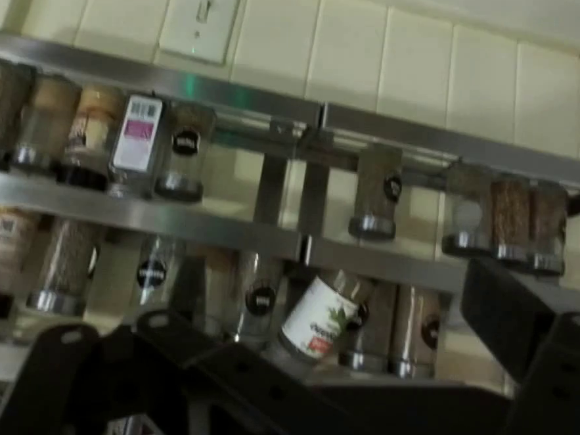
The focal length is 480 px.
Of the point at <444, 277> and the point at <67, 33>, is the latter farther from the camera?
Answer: Yes
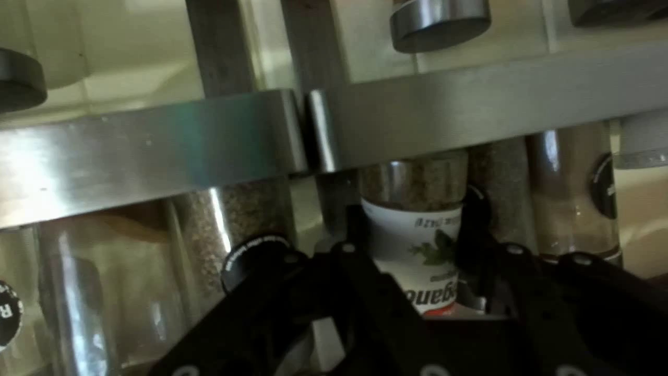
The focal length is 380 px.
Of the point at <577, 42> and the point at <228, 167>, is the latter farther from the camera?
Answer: No
